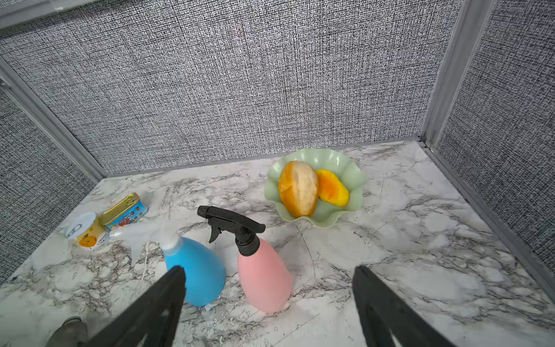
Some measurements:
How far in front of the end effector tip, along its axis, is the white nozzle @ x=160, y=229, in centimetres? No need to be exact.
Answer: 15 cm
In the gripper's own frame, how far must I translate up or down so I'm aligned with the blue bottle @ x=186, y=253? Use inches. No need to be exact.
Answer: down: 7 in
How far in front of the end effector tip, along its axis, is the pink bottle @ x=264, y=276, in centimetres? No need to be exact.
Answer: 13 cm
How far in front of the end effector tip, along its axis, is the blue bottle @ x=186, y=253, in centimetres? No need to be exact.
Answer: 16 cm
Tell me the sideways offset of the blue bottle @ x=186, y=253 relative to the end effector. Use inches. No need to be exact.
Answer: left: 5 in
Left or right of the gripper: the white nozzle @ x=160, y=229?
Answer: left
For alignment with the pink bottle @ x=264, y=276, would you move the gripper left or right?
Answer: left
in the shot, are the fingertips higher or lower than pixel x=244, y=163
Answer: lower
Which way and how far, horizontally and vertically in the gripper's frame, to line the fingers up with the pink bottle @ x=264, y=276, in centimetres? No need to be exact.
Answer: left: 1 cm; down: 18 cm
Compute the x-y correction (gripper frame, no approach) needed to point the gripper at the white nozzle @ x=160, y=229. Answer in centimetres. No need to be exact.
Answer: left: 16 cm; down: 11 cm
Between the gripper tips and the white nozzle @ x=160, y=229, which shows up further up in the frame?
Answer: the white nozzle @ x=160, y=229
